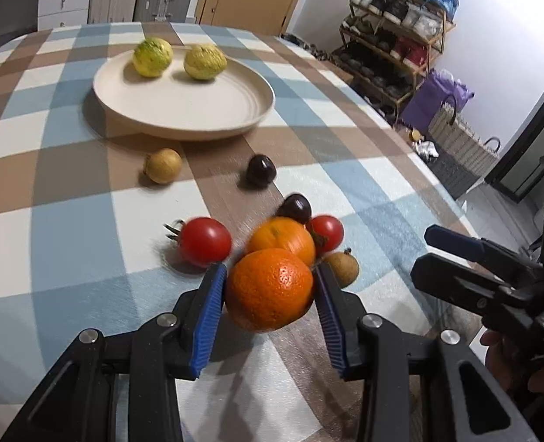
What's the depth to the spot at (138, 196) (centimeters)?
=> 19.7 cm
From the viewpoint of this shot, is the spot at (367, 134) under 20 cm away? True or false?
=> False
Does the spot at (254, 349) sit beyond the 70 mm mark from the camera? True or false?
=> True
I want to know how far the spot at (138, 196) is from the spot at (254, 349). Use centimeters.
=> 14.5 cm
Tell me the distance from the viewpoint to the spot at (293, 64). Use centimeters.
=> 51.2 cm
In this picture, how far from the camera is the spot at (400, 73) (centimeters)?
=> 152.9 cm
